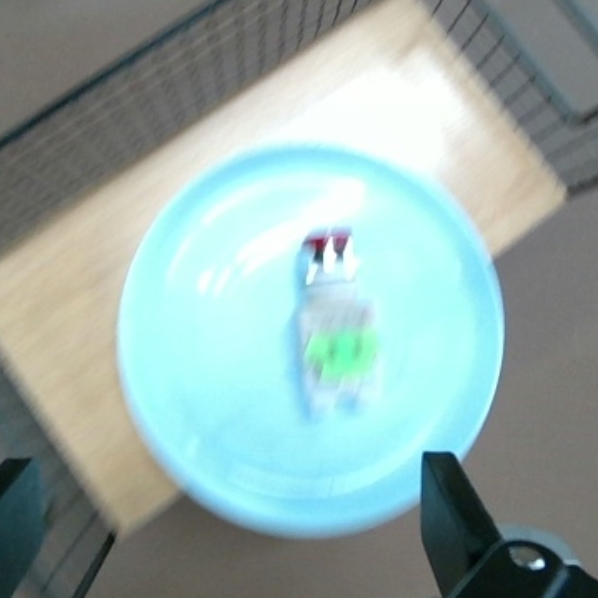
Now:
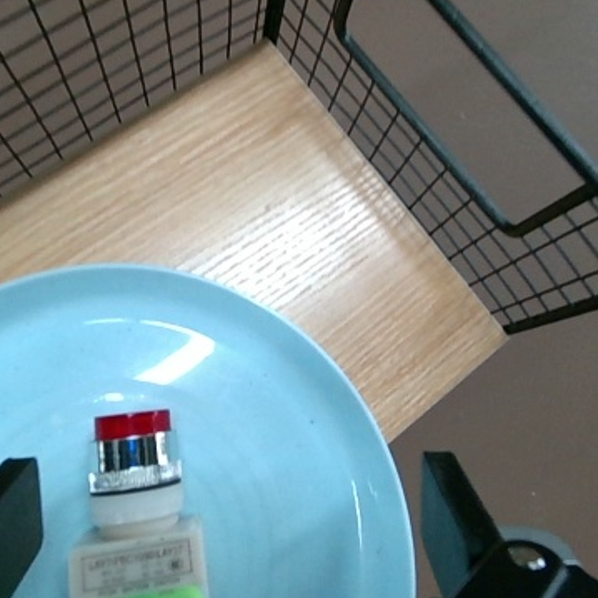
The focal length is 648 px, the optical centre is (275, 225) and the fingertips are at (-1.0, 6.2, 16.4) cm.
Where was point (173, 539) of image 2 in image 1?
[359, 305]
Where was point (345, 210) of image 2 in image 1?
[457, 106]
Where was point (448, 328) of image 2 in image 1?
[528, 189]
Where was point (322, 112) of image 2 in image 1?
[443, 33]
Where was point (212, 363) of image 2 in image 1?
[372, 206]
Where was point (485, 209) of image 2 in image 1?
[562, 103]
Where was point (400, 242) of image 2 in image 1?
[497, 128]
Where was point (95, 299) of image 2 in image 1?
[296, 163]
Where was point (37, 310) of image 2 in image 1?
[259, 169]
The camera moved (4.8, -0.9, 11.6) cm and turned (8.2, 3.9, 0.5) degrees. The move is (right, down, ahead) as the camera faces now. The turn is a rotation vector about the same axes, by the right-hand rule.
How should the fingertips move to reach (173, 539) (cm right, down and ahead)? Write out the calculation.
Match in image 1: (359, 305)
Lens distortion: small
Without the rotation = (359, 305) rotated by (-8.2, -3.9, -0.5) degrees = (317, 400)
Parallax in x = 317 − 173 = 144 px
Pixels from centre = 317 − 275 = 42 px
Depth = (focal length × move right − pixels from centre × move ahead) / parallax = (648 × 4.8 − 42 × 11.6) / 144 = (3110.4 − 487.2) / 144 = 2623.2 / 144 = 18.2 cm
Right of the camera = (x − centre x) × depth / focal length = (173 − 275) × 18.2 / 648 = -2.9 cm
Down from the camera = (y − centre y) × depth / focal length = (539 − 225) × 18.2 / 648 = 8.8 cm
Offset = (right, down, depth) − fingertips = (-2.9, 8.8, 18.2) − (-1.0, 6.2, 16.4) = (-1.9, 2.6, 1.8) cm
If I closed now, would that point be between the fingertips? no
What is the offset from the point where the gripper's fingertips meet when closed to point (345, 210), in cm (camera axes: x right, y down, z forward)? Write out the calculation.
Match in image 1: (457, 106)
Lens distortion: small
Without the rotation = (457, 106) rotated by (-8.2, -3.9, -0.5) degrees = (407, 200)
Parallax in x = 407 − 345 = 62 px
Pixels from centre = 407 − 275 = 132 px
Depth = (focal length × move right − pixels from centre × move ahead) / parallax = (648 × 4.8 − 132 × 11.6) / 62 = (3110.4 − 1531.2) / 62 = 1579.2 / 62 = 25.5 cm
Right of the camera = (x − centre x) × depth / focal length = (345 − 275) × 25.5 / 648 = 2.8 cm
Down from the camera = (y − centre y) × depth / focal length = (210 − 225) × 25.5 / 648 = -0.6 cm
Offset = (right, down, depth) − fingertips = (2.8, -0.6, 25.5) − (-1.0, 6.2, 16.4) = (3.8, -6.8, 9.1) cm
If I closed now, would that point be between the fingertips? no
